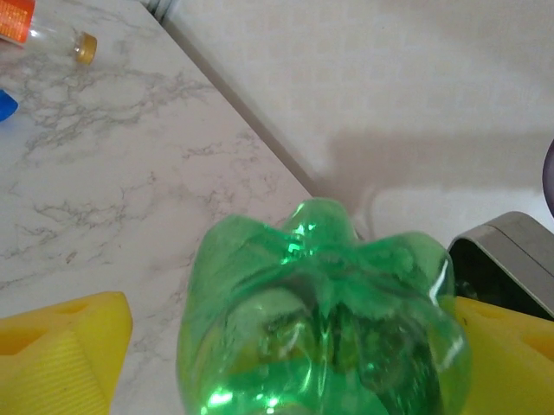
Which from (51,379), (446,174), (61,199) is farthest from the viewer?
(446,174)

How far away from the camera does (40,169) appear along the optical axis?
1.163 ft

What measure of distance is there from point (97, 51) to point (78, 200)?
278mm

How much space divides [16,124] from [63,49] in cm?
15.1

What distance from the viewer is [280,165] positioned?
651 mm

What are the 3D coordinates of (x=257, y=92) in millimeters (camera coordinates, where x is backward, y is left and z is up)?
(-694, 37, 234)

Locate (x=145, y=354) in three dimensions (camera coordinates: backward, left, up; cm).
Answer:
(-32.0, 12.4, -14.1)

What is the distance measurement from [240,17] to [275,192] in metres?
0.35

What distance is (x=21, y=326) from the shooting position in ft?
0.24

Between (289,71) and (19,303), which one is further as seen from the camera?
(289,71)

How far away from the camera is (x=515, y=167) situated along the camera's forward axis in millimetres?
531

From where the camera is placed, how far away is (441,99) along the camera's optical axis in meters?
0.54

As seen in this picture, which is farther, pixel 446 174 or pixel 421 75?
pixel 446 174

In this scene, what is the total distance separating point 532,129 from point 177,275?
1.788 feet

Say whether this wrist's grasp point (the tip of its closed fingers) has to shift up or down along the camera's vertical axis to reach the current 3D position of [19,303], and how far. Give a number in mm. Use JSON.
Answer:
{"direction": "down", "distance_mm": 52}

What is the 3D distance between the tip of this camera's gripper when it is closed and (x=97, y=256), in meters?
0.31

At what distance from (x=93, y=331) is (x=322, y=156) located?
2.068ft

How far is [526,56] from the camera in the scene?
47.1 cm

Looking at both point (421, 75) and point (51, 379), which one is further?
point (421, 75)

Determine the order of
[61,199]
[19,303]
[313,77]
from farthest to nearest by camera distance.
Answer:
[313,77] > [61,199] > [19,303]

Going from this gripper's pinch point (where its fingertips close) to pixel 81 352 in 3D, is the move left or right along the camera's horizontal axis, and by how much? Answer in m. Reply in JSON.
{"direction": "left", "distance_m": 0.044}

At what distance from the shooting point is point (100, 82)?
479 millimetres

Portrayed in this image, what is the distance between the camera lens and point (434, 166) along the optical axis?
1.930 feet

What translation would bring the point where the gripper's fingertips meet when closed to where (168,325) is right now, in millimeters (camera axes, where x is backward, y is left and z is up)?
(-254, 112, -94)

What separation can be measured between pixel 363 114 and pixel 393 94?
0.06m

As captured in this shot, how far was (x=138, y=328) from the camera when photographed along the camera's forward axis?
1.076 feet

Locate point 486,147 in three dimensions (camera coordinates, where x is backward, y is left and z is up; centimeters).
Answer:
(-53.8, -33.8, 9.4)
